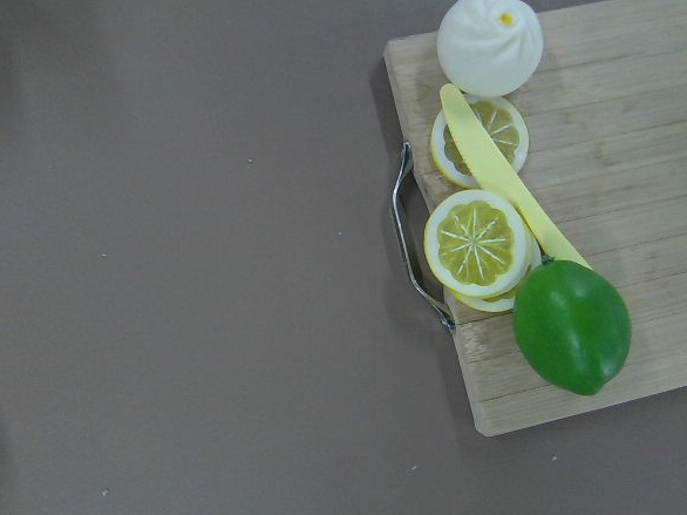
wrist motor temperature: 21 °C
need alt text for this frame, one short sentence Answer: Toy food and a plastic knife sit on a wooden cutting board with a metal handle.
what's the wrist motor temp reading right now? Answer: The wrist motor is reading 21 °C.
Give the depth of point [636, 250] relative to the camera. Measure in cm. Just the number. Answer: 33.3
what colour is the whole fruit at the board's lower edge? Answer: green
Compute the depth of point [591, 164] in camera coordinates. Measure in cm. Just the number. Answer: 33.7
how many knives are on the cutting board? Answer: one
